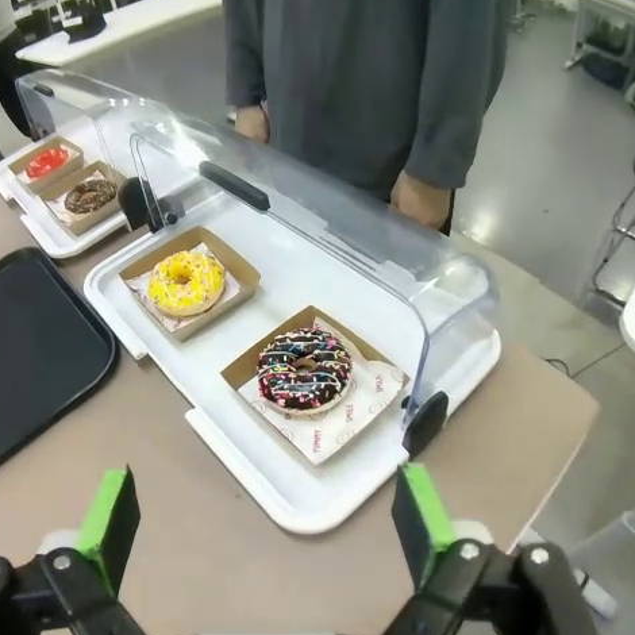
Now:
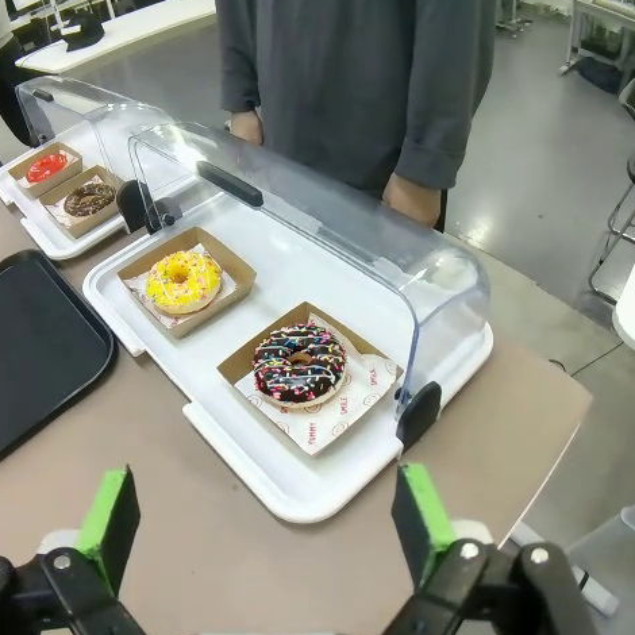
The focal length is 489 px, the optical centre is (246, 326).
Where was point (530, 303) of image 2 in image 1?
[533, 300]
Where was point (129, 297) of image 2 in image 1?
[130, 298]
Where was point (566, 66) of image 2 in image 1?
[571, 62]
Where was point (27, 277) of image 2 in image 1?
[28, 276]
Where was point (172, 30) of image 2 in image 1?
[175, 22]
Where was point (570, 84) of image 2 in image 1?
[575, 79]
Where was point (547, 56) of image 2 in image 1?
[552, 50]
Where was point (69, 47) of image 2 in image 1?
[71, 39]
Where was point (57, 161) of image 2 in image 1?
[58, 156]
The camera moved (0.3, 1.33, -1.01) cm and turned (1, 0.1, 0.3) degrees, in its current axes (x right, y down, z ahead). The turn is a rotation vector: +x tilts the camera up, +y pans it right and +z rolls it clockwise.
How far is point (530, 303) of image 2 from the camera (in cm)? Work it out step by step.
Match in image 1: (533, 300)
Lens distortion: too large to triangulate
Estimated depth: about 152.2 cm
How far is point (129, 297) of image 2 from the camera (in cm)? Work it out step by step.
Match in image 1: (130, 298)
Lens distortion: small
Without the rotation = (130, 298) rotated by (-1, -0.1, -0.3) degrees = (129, 307)
Disparity in y = 307 - 297 = 10 px
Pixels from centre = 307 - 326 = -19 px
Depth = (focal length * move down - pixels from centre * move ahead) / disparity = (489 * 1.33 - (-19) * (-1.01)) / 10 = (650.37 - 19.19) / 10 = 631.18 / 10 = 63.1 cm
